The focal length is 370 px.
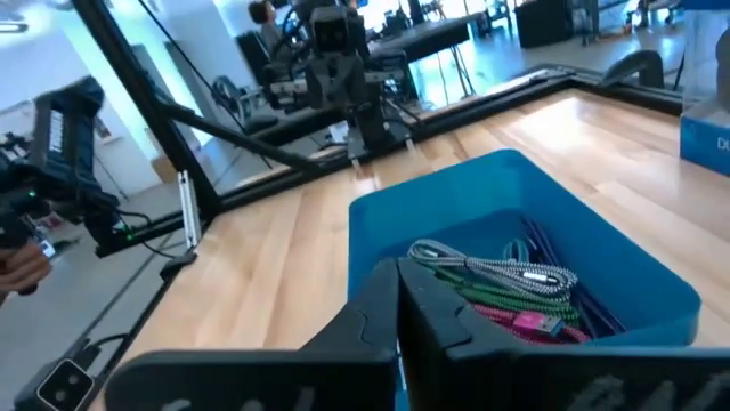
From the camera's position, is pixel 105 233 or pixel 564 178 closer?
pixel 564 178

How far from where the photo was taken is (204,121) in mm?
693

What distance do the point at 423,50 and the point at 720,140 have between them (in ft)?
2.738

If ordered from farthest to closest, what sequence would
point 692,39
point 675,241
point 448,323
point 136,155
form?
point 136,155 → point 692,39 → point 675,241 → point 448,323

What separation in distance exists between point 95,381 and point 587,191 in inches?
22.30

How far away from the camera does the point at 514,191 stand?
38.5 cm

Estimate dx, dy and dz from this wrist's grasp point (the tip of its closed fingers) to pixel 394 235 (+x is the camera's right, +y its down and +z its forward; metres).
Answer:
(0.024, 0.012, 0.296)

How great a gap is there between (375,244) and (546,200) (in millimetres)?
177

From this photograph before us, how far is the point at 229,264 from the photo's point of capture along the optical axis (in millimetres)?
546

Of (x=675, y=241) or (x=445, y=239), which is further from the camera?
(x=445, y=239)

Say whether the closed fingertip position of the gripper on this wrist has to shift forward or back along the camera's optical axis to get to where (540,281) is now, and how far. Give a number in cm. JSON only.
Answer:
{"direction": "forward", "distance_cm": 15.8}

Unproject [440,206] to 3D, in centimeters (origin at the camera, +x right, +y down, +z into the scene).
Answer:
(8.3, -0.2, 39.2)

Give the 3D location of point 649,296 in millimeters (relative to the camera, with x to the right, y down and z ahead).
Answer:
(158, 48, 202)

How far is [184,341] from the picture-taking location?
1.364 feet

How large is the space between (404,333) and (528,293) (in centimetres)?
21.2

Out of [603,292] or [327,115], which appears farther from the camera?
[327,115]

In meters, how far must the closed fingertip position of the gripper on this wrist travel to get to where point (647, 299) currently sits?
0.179

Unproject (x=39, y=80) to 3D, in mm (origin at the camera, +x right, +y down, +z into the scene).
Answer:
(-3515, -1391, 4001)

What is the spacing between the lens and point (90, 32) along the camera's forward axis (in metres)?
0.598

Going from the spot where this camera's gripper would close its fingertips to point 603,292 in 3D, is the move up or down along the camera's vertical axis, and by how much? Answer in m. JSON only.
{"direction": "down", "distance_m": 0.039}

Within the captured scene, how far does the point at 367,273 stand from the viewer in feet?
1.302

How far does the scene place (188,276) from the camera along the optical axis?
1.826 ft

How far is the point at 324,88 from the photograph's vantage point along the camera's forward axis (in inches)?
17.76

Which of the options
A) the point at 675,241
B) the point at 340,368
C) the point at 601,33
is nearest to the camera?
the point at 340,368

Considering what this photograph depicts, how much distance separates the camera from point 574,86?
0.659m

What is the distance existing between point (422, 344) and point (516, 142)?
552 mm

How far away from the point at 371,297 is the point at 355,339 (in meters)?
0.017
